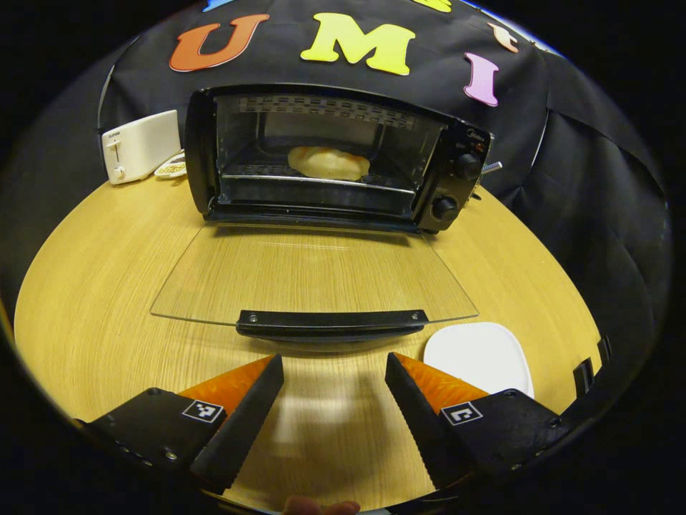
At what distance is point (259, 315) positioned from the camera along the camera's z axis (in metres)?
0.140

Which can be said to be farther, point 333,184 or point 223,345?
point 333,184

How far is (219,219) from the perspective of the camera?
0.221m

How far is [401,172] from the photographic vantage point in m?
0.258

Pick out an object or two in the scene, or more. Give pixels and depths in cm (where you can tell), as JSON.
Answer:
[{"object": "glass door", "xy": [315, 275]}, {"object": "oven door handle", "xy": [331, 320], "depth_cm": 14.8}]

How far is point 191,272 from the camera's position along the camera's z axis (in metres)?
0.184

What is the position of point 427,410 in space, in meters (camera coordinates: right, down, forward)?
(0.036, 0.074, 0.071)

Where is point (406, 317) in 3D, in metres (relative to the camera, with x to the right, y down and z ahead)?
(0.046, 0.050, 0.157)

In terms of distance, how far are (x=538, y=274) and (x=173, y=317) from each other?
0.492 meters

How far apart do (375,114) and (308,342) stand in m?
0.234

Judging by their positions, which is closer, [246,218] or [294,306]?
[294,306]

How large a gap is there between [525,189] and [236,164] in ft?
3.204

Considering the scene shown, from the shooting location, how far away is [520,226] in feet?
1.339

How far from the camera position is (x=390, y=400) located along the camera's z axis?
13.0 centimetres

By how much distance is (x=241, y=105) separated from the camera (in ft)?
0.511

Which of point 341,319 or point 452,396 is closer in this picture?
point 452,396

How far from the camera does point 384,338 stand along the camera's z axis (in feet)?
0.508

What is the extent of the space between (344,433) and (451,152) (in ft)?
0.958
